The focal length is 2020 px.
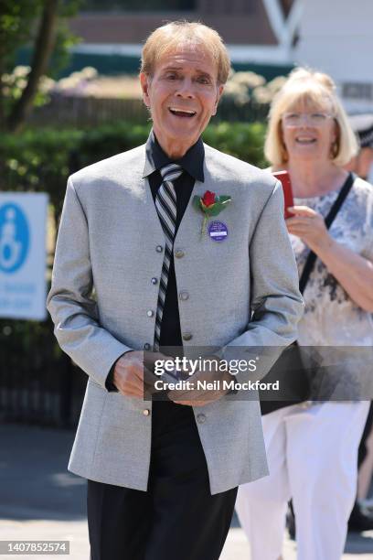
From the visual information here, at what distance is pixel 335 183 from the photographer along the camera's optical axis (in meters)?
8.06

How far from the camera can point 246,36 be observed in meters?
72.6

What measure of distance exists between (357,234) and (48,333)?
7.51 metres

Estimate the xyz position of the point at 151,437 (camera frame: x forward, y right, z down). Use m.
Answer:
(5.64, -0.10, 0.44)

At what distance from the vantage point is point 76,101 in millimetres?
40507

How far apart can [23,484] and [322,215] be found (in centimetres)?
486

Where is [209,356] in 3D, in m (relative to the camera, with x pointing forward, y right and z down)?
(5.56, 0.06, 0.21)

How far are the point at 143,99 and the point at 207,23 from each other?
69.7 meters

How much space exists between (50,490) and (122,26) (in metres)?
62.3

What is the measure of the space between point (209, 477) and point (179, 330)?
0.42m

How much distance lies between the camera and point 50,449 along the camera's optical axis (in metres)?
13.9

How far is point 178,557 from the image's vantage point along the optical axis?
5551 millimetres

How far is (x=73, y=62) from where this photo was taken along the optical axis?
5099 centimetres

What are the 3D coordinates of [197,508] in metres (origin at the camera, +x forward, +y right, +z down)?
(5.60, 0.03, 0.63)

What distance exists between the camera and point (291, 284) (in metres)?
5.82

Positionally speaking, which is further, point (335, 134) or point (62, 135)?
point (62, 135)

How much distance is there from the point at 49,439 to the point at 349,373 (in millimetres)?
6924

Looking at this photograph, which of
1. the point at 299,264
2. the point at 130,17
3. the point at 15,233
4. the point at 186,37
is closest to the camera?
the point at 186,37

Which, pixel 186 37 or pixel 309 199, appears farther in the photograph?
pixel 309 199

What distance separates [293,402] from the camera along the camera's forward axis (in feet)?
25.2

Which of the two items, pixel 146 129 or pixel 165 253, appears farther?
pixel 146 129

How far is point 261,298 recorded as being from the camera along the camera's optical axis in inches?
229

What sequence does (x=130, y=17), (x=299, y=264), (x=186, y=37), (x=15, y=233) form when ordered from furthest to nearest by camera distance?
(x=130, y=17) → (x=15, y=233) → (x=299, y=264) → (x=186, y=37)
